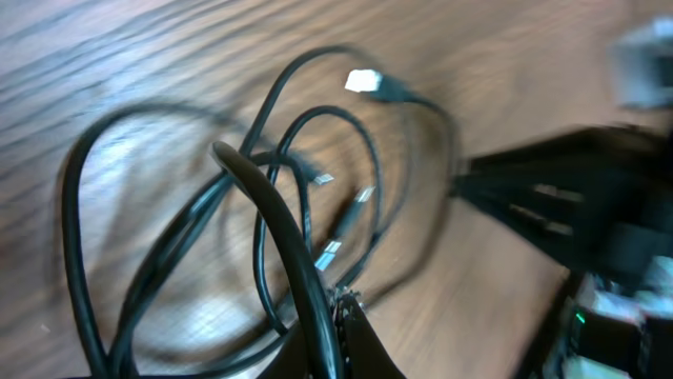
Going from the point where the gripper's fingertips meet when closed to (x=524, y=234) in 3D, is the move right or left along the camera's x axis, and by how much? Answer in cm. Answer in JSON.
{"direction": "right", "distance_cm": 11.3}

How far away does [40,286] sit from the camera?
12.5 cm

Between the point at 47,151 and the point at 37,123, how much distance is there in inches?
0.40

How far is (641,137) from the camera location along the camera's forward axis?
0.615 ft

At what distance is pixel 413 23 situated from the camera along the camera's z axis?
25.3 centimetres

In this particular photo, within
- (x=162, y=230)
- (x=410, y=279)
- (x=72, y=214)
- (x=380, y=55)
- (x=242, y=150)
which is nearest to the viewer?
(x=72, y=214)

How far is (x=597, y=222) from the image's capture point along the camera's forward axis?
172mm

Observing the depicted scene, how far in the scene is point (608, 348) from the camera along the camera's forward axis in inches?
15.45

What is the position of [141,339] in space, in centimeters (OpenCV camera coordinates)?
(-8.6, 6.5, 14.8)

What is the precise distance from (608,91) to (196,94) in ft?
2.353

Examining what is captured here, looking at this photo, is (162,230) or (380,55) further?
(380,55)

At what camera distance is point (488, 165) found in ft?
0.761

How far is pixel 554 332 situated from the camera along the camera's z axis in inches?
16.94

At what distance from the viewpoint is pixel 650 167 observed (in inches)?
6.42

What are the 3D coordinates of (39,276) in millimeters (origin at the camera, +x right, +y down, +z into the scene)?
(-110, 32, 125)

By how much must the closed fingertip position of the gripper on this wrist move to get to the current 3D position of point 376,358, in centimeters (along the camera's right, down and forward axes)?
(0.8, -0.4, -3.5)

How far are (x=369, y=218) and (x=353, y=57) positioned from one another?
10.6 centimetres

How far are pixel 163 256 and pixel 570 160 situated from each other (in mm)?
206

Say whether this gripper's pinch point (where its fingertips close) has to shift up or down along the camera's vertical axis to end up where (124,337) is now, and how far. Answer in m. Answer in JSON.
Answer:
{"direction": "down", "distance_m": 0.026}

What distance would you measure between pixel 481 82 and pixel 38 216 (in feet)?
1.094

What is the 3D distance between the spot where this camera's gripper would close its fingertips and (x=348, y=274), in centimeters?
13.2

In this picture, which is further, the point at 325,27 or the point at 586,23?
the point at 586,23

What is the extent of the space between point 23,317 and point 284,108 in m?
0.140

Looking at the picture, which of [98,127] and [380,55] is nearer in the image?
[98,127]

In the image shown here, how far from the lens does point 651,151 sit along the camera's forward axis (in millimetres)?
172

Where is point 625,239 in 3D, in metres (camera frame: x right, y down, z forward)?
(0.140, 0.024, 0.165)

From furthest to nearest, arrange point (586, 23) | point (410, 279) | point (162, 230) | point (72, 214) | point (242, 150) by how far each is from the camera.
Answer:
point (586, 23)
point (410, 279)
point (242, 150)
point (162, 230)
point (72, 214)
